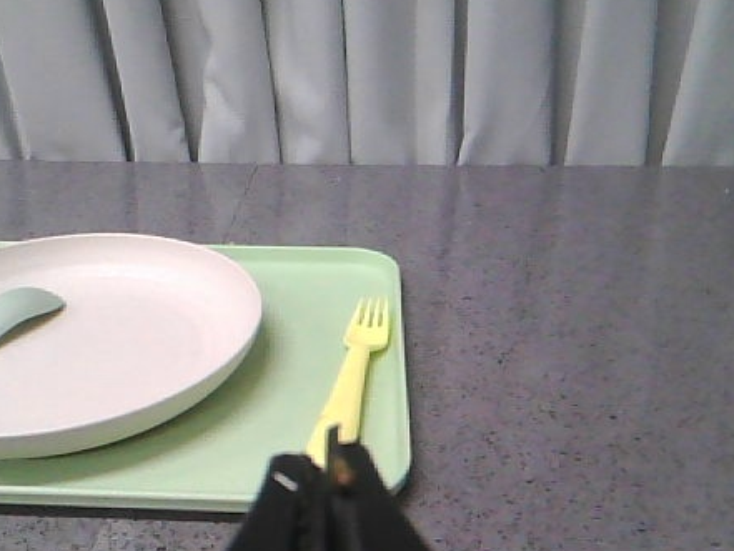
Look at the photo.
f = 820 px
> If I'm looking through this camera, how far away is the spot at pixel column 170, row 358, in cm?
~45.5 centimeters
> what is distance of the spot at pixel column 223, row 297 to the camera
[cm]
~49.5 centimeters
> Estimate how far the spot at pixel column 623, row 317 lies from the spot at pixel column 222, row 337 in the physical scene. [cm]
~24.7 centimeters
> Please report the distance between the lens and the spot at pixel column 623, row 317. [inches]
~20.5 inches
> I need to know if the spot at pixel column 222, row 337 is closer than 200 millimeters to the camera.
no
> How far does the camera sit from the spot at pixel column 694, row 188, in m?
~0.738 meters
